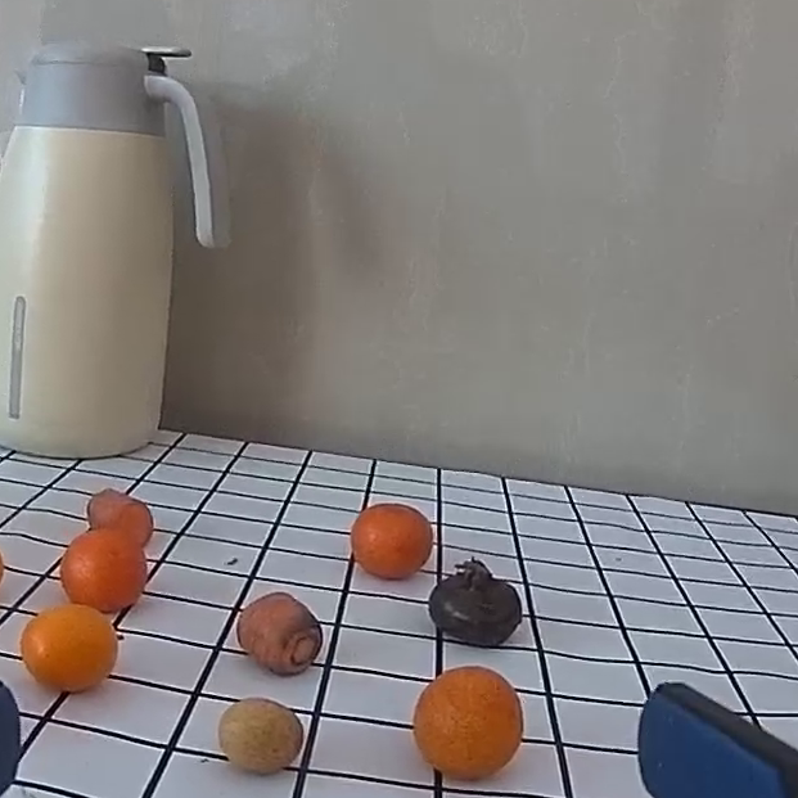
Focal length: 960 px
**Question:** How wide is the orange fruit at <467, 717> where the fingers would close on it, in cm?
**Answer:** 3.9

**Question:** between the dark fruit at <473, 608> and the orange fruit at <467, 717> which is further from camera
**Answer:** dark fruit

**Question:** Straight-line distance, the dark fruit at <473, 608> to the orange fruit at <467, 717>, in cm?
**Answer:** 11.7

